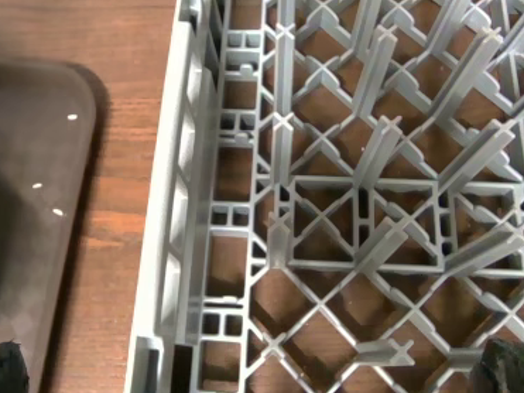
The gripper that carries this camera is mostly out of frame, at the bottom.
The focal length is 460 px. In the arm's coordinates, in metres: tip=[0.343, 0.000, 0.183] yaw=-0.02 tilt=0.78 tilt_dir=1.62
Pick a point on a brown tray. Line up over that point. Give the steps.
Brown tray: at (13, 109)
Where the gripper would land: (264, 382)
Error right in the picture ~ -0.185 m
Error up in the picture ~ 0.187 m
Picture right, in the arm's axes = (cos(yaw), sin(yaw)) = (cos(-0.02), sin(-0.02)) = (1.000, -0.020)
Picture up, in the arm's axes = (-sin(yaw), cos(yaw)) = (0.020, 1.000)
Move = error right * picture right + error up * picture up = -0.185 * (1.000, -0.020) + 0.187 * (0.020, 1.000) = (-0.181, 0.191) m
New position = tip + move = (0.343, 0.000) + (-0.181, 0.191) = (0.162, 0.191) m
Length of the move = sqrt((-0.181)**2 + 0.191**2) = 0.263 m
Lined up before moving (within 0.02 m)? 0.263 >= 0.02, so no
